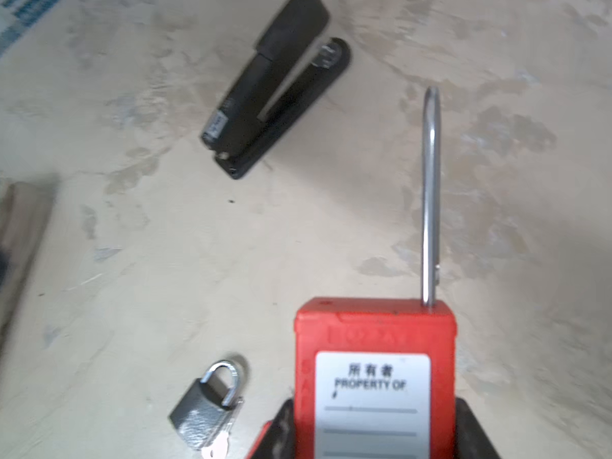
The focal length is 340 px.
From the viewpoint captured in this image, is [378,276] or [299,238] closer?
[378,276]

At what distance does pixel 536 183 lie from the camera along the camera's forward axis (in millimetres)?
221

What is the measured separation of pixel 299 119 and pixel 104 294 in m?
0.216

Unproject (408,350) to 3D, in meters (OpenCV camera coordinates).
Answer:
(0.024, 0.026, 0.077)

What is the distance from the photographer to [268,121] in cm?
31.6

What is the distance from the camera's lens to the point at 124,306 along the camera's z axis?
12.50 inches

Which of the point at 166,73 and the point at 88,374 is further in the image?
the point at 166,73

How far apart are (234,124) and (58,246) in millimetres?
206

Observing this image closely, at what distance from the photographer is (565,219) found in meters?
0.206

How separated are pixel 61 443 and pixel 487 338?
0.315 metres

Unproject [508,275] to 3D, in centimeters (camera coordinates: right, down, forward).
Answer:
(13.6, 2.9, 20.9)

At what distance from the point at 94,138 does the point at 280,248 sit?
0.838ft

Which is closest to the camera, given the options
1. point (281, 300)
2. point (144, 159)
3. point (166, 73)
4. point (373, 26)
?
point (281, 300)

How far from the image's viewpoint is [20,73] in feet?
1.657

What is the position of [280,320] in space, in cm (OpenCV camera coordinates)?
(-1.6, 6.2, 26.1)

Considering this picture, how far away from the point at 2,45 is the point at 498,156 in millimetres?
695

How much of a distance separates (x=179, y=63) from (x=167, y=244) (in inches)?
7.83

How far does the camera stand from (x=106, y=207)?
36.6cm

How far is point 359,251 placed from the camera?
25.5cm

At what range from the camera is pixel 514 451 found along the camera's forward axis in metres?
0.178

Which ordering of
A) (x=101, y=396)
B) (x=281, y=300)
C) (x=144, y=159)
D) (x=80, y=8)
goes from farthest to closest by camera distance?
(x=80, y=8) > (x=144, y=159) > (x=101, y=396) > (x=281, y=300)

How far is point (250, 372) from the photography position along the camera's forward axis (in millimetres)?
257

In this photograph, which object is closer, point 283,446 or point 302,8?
point 283,446
